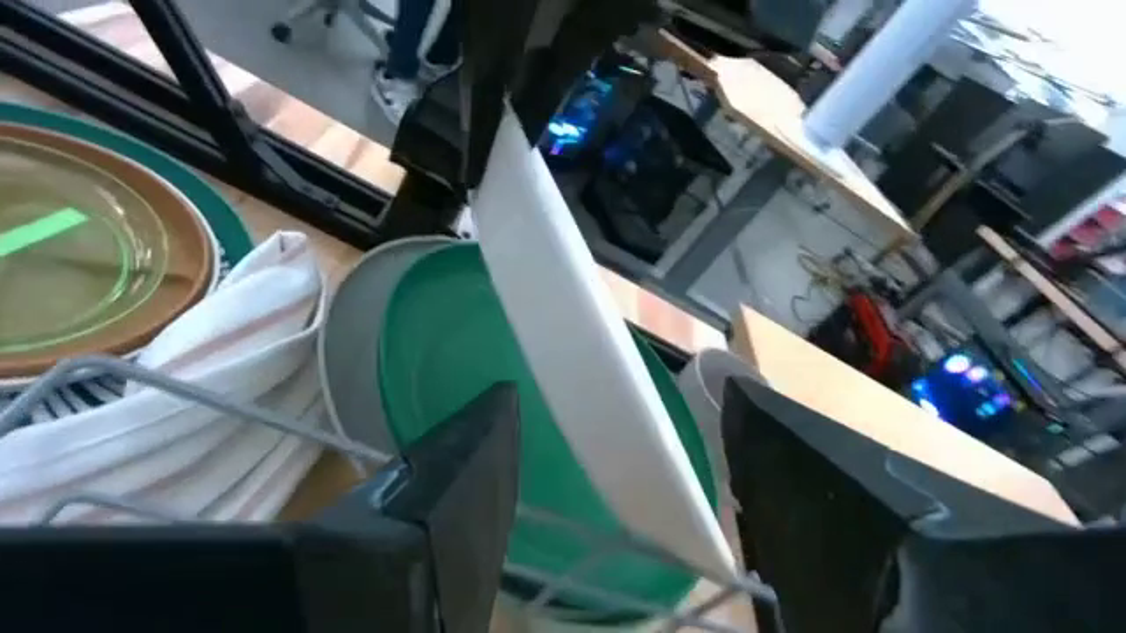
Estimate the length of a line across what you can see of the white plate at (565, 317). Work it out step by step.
Real size ~ 3.2 cm
Opposite edges: (536, 382), (628, 337)
Apparent size = sqrt((628 - 536)**2 + (382 - 337)**2) = 102 px
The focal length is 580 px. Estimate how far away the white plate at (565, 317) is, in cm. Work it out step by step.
Distance = focal length * real size / apparent size = 580 * 3.2 / 102 = 18.2 cm
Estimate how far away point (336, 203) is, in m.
0.502
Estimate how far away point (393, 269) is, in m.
0.355
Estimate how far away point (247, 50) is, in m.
2.034
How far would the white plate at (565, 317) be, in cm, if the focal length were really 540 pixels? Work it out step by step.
Distance = focal length * real size / apparent size = 540 * 3.2 / 102 = 16.9 cm
